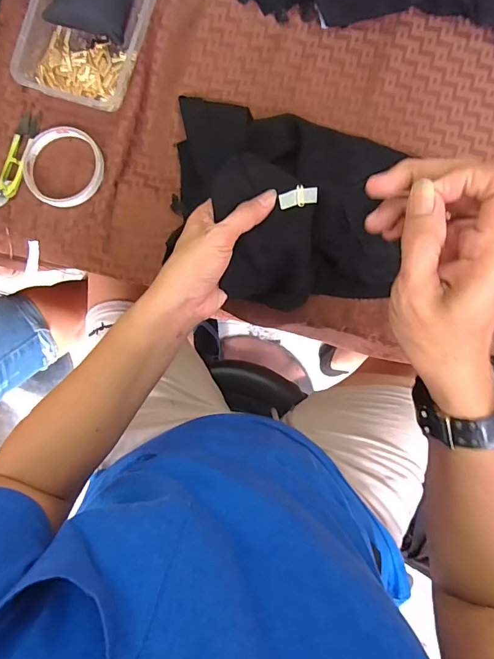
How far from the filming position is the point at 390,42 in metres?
0.43

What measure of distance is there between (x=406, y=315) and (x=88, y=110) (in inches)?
15.73

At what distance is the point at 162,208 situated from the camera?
1.394ft

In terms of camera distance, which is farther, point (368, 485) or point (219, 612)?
point (368, 485)

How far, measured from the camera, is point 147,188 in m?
0.43

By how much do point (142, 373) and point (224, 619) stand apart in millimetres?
180

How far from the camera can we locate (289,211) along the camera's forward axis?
330 mm

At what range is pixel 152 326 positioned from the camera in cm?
31.2

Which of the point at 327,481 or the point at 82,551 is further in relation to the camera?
the point at 327,481

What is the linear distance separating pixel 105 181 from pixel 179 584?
0.38 metres

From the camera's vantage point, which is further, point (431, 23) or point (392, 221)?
point (431, 23)

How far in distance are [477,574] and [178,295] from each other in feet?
0.96

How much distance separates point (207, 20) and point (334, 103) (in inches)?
6.63

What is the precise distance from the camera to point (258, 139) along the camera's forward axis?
41.8 cm

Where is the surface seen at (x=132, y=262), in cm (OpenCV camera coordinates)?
(-12.4, -7.2, 42.0)

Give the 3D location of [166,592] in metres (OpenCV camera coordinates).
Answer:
(-0.051, 0.161, 0.250)

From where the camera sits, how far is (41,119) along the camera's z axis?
0.42 meters

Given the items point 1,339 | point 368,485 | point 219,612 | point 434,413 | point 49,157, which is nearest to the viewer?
point 219,612

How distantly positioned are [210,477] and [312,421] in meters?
0.22

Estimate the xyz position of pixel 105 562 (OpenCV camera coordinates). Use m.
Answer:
(-0.091, 0.149, 0.257)

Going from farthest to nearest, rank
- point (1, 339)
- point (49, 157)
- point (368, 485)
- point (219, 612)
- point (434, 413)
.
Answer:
point (1, 339) > point (368, 485) > point (49, 157) > point (434, 413) > point (219, 612)

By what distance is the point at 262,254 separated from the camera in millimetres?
344

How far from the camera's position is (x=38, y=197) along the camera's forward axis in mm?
412
